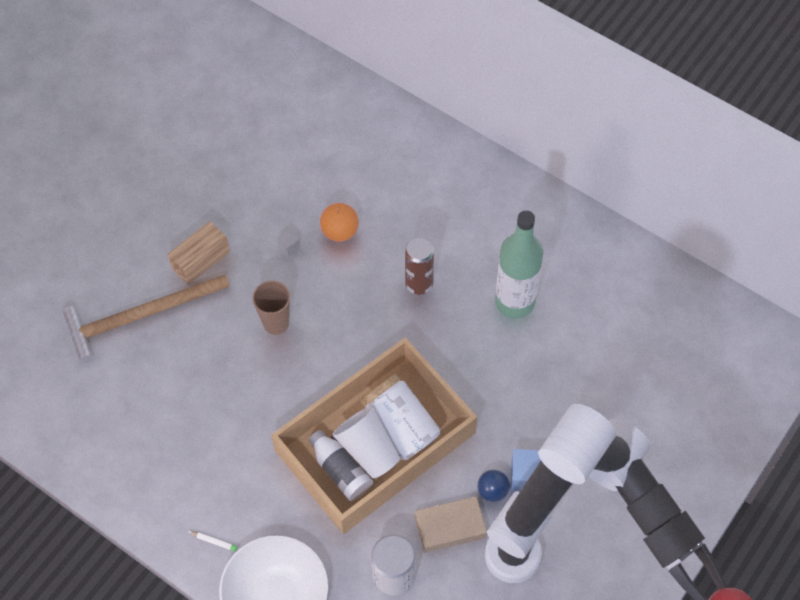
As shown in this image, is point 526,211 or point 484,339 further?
point 484,339

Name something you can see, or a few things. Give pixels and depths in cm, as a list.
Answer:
- cup [367, 442]: 239.5 cm
- bottle [519, 269]: 247.9 cm

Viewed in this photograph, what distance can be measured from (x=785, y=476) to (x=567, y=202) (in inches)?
42.43

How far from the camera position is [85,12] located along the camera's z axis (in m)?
2.989

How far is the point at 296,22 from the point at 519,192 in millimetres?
608

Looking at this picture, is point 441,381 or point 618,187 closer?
point 441,381

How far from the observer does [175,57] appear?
115.45 inches

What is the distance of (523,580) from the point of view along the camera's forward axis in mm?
2403

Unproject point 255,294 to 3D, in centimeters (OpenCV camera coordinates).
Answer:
(-26.1, -1.0, 256.1)

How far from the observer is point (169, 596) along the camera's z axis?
129.44 inches

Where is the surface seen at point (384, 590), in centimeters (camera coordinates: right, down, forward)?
(-2.6, 48.9, 238.4)

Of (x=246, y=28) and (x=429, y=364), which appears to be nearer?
(x=429, y=364)

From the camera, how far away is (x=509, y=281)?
8.293 feet

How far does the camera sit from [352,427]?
7.828 ft

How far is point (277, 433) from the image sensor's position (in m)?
2.461

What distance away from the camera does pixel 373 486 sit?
249.0 cm

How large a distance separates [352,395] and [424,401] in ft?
0.429

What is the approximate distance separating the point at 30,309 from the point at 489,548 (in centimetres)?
97.3
